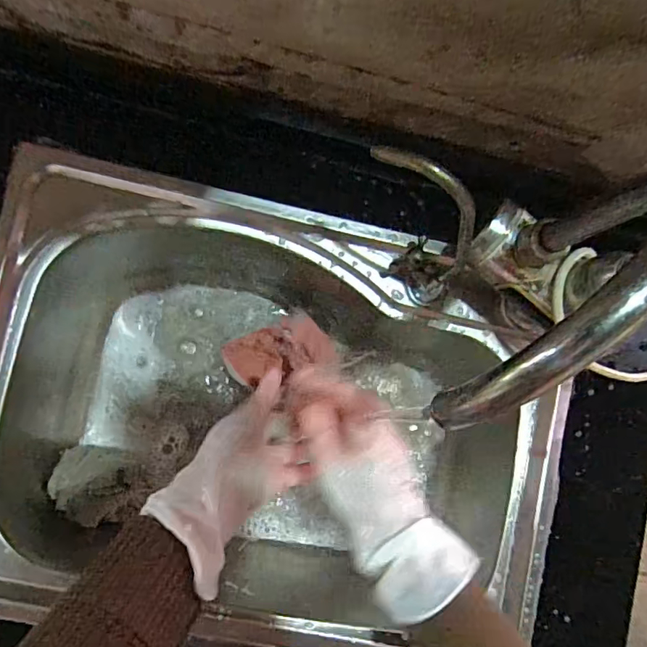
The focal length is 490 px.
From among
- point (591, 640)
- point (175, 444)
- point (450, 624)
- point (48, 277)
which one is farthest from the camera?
point (175, 444)

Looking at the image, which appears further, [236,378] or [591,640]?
[236,378]

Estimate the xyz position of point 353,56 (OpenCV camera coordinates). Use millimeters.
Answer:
(21, -192, 378)

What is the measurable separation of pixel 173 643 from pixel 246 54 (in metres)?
0.451

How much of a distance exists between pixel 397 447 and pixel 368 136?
28.9 cm

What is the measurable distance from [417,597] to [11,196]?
0.491m

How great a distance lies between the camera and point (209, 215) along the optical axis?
489 millimetres

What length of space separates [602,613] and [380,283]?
392mm

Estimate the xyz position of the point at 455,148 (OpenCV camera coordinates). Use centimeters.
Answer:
(12.2, -16.2, 48.4)

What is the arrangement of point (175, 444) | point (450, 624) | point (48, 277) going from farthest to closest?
point (175, 444) > point (48, 277) > point (450, 624)

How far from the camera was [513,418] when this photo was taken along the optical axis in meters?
0.514

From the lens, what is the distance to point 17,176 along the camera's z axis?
460mm

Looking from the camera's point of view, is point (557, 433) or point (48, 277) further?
point (48, 277)

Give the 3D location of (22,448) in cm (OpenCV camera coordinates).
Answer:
(-35.1, 14.7, 55.3)

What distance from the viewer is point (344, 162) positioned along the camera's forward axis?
510 millimetres

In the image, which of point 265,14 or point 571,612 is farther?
point 571,612

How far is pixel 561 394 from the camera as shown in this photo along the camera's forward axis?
501 millimetres

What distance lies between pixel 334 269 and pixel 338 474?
208mm

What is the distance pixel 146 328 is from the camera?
63.6cm

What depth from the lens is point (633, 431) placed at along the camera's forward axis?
0.505 meters

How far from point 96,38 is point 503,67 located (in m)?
0.325

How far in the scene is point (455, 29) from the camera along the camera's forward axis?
338 millimetres

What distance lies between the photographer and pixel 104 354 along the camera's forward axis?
613 mm
